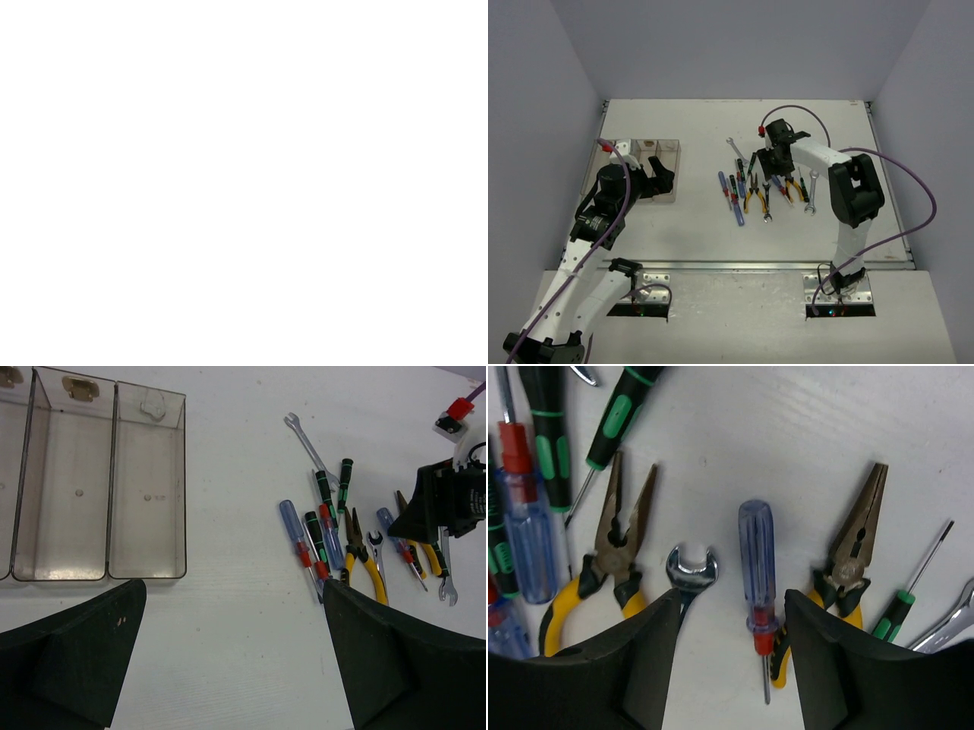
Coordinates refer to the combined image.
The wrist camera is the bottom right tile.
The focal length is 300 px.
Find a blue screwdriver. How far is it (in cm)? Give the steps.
Pixel: (757, 556)
Endpoints: (747, 602), (775, 601)
Size in the image = sqrt((775 - 747)^2 + (602 - 601)^2) = 28 px
Real size: about 1.6 cm
Depth = focal length * real size / size in the image = 300 * 1.6 / 28 = 17.1 cm
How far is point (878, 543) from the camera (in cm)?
17.1
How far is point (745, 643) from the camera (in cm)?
21.0
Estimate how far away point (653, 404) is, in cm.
13.9
